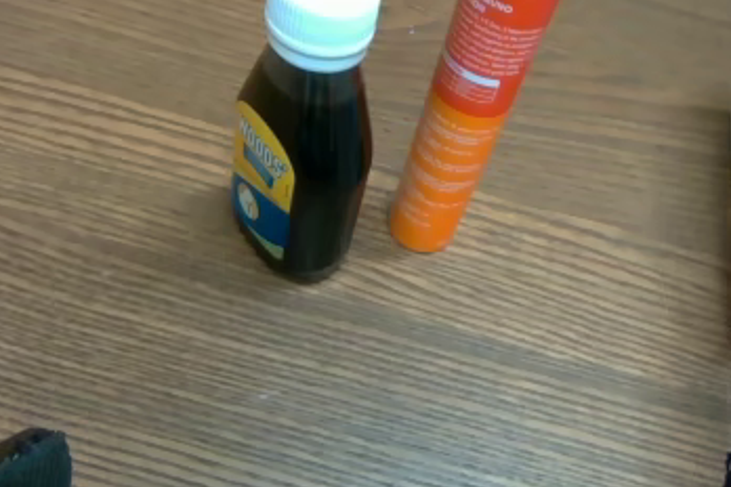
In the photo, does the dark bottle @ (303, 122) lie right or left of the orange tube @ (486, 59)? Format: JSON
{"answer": "left"}
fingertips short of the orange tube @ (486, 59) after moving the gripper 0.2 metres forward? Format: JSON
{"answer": false}
